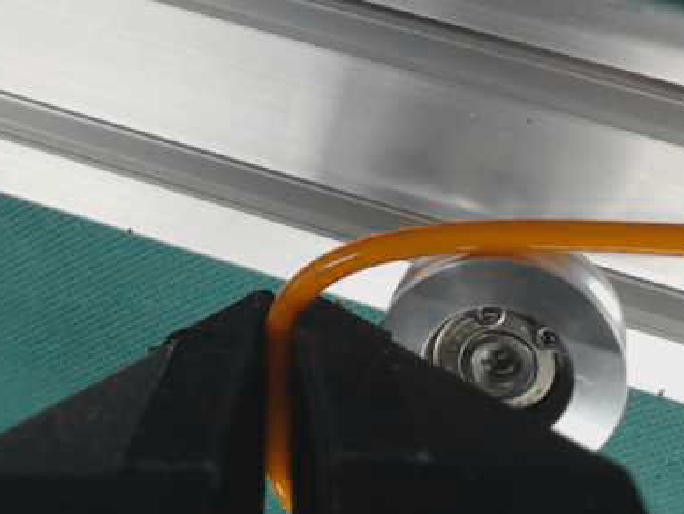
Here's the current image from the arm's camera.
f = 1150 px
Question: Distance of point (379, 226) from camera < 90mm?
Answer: Nope.

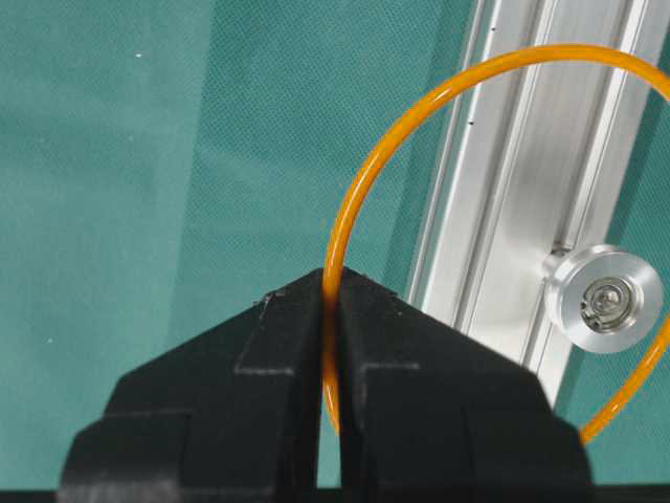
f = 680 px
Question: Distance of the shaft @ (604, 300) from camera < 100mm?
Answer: Nope.

